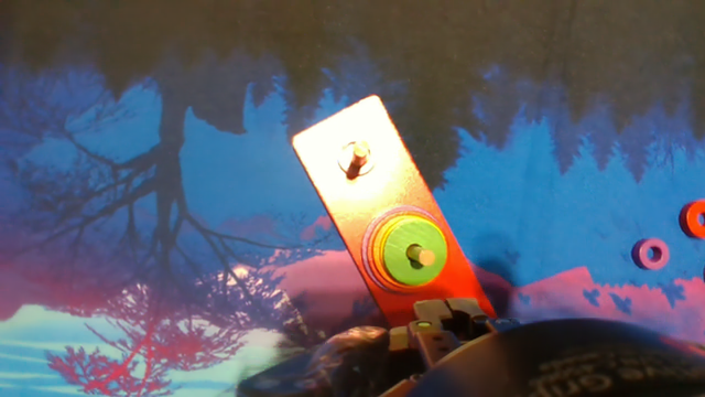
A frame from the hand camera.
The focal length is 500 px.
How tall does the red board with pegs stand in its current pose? 5.1 centimetres.
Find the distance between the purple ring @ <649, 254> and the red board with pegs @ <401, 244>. 17.1 centimetres.
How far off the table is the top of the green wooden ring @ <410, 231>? 4.5 centimetres.
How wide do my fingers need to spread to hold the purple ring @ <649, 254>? 2.3 centimetres.
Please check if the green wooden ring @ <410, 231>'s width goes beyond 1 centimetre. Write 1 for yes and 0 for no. 1
